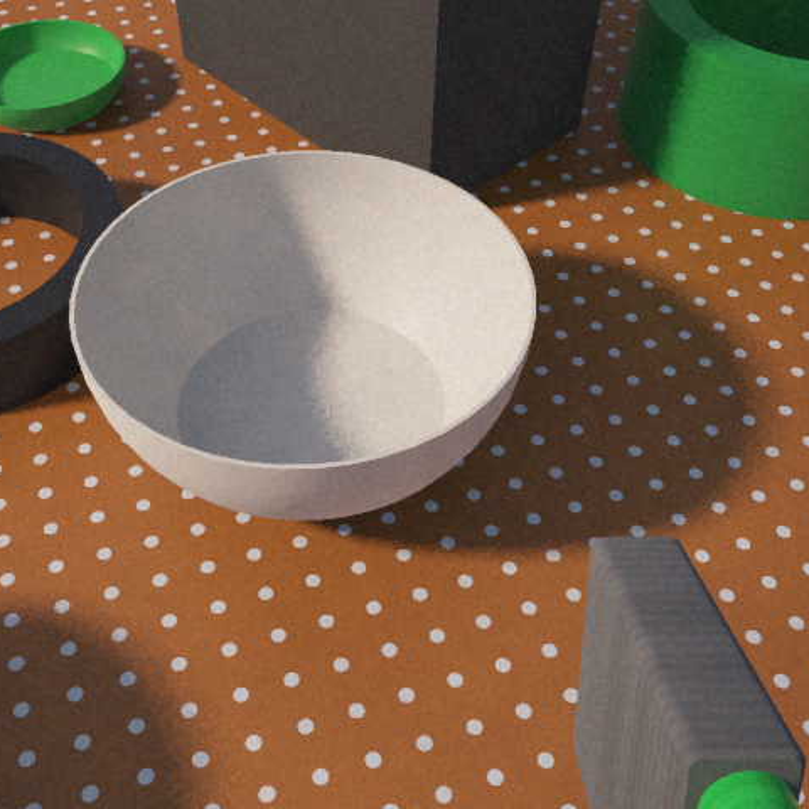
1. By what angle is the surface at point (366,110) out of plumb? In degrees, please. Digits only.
0
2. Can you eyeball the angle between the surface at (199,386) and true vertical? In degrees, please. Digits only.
90
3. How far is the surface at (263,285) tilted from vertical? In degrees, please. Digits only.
37
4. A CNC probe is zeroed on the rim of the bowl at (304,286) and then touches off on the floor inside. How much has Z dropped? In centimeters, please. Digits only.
4.0
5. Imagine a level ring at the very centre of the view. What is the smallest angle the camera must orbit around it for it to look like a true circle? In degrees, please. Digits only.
41
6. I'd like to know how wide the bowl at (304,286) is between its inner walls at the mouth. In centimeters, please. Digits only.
10.3
